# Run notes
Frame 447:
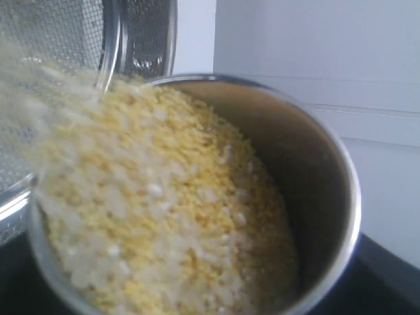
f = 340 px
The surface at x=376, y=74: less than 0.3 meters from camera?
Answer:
nope
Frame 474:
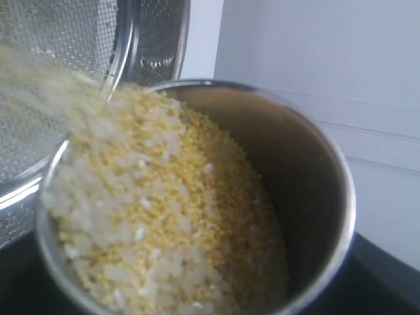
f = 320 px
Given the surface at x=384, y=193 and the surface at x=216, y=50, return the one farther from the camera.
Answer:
the surface at x=384, y=193
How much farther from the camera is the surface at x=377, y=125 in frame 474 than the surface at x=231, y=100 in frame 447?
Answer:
0.601 meters
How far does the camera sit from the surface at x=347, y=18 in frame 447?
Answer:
~0.686 meters
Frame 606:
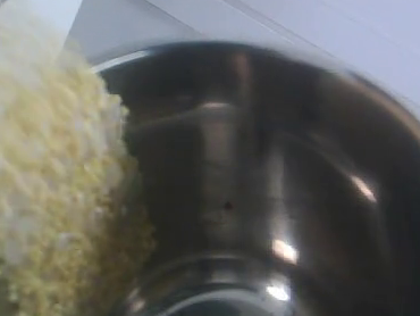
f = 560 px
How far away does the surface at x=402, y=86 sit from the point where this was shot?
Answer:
~0.796 meters
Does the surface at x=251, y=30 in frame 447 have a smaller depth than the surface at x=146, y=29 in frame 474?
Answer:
nope
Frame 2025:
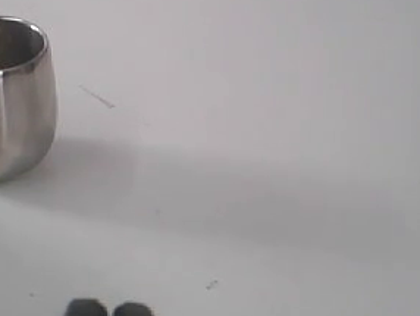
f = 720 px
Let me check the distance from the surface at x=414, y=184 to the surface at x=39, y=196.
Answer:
~0.228 meters
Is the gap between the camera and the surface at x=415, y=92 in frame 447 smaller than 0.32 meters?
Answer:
nope
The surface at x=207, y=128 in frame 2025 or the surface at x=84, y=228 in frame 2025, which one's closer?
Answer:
the surface at x=84, y=228 in frame 2025
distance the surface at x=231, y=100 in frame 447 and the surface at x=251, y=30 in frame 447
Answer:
~0.730 meters
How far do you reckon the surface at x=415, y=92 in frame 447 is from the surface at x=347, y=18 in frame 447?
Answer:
~0.201 meters
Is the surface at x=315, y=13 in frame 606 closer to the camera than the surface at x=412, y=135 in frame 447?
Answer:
nope
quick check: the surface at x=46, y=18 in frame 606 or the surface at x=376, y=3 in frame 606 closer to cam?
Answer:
the surface at x=46, y=18 in frame 606
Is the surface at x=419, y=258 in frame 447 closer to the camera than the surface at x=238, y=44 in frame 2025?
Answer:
nope
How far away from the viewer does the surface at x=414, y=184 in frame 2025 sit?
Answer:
~0.464 meters
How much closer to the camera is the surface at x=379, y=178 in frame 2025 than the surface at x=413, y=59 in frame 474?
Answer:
0.194 meters
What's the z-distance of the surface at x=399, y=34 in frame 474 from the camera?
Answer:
~0.662 meters
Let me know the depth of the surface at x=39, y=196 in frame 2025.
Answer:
~0.414 meters
